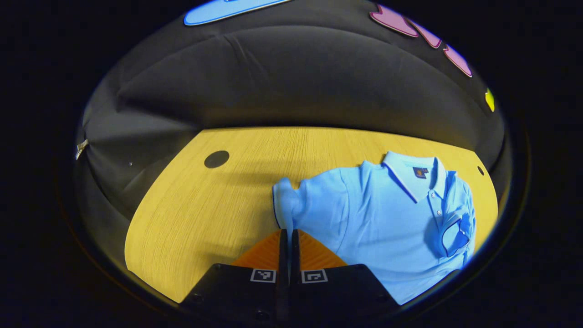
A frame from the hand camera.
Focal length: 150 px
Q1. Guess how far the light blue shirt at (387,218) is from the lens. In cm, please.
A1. 15.1cm.

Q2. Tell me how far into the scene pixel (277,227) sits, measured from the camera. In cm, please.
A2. 15.5cm.

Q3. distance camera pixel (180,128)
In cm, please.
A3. 30.8cm.

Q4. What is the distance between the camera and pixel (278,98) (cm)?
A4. 24.8cm.

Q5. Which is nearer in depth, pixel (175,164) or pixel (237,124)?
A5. Pixel (175,164).

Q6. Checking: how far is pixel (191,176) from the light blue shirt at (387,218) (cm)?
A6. 31.8cm.

